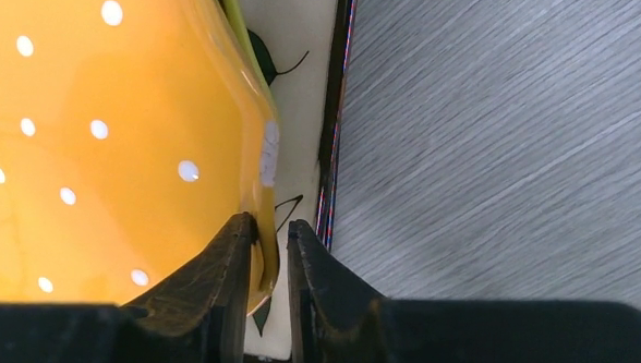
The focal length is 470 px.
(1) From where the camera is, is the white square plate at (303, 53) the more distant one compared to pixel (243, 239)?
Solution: Yes
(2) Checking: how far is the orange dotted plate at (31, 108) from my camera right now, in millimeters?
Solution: Close to 156 mm.
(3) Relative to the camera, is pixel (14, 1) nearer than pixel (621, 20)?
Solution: Yes
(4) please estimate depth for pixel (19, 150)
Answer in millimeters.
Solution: Maybe 164 mm.
